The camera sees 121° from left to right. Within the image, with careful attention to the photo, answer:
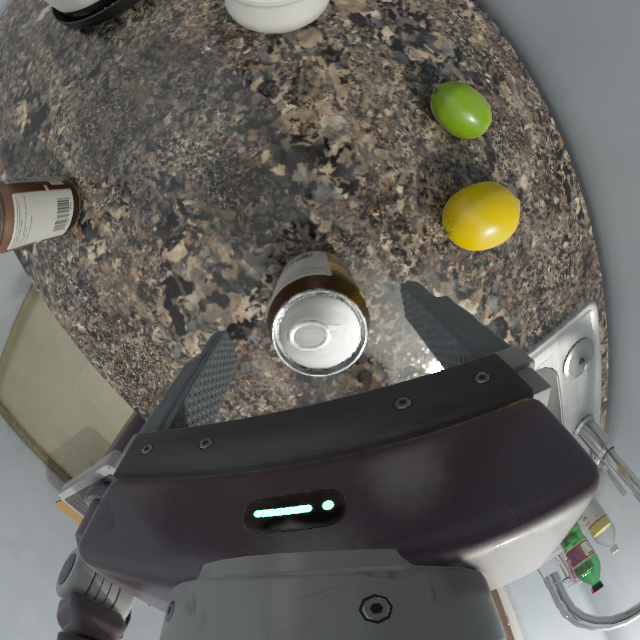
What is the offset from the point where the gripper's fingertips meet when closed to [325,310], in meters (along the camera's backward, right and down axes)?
(0.016, 0.006, -0.008)

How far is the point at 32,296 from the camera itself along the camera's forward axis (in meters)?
1.136

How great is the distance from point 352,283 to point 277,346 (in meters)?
0.058

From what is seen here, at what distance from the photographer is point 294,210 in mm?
253

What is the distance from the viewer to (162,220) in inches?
9.82

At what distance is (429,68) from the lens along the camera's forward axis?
0.200m

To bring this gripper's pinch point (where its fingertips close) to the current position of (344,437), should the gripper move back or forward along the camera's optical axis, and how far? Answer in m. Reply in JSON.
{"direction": "back", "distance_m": 0.124}

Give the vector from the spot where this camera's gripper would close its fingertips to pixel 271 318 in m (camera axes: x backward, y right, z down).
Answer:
(0.009, -0.026, -0.003)

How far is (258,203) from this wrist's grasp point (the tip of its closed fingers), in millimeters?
133

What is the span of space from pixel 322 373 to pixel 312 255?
0.095 metres

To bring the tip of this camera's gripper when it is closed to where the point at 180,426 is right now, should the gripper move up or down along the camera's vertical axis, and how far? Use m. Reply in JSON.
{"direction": "down", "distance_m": 0.040}

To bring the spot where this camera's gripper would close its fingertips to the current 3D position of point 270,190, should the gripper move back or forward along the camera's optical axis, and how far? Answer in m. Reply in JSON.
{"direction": "forward", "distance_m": 0.060}

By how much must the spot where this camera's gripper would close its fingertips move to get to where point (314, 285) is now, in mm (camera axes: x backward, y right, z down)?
(18, 0, -22)

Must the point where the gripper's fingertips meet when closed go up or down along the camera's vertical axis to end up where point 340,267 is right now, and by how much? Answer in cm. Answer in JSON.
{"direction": "up", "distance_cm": 3.9}

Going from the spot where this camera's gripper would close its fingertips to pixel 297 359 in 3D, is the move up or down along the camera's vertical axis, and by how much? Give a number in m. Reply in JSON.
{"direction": "down", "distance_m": 0.021}

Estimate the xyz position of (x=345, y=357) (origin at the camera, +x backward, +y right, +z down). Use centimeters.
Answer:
(-18.2, 1.5, 2.3)

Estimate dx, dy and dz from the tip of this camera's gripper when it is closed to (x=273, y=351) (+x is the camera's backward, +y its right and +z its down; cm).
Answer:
(-11.9, -4.5, 3.0)

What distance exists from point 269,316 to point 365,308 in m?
0.057

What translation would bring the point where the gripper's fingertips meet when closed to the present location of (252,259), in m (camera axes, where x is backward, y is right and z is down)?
(-0.082, -0.059, -0.058)

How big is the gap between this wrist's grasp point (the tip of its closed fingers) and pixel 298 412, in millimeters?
114
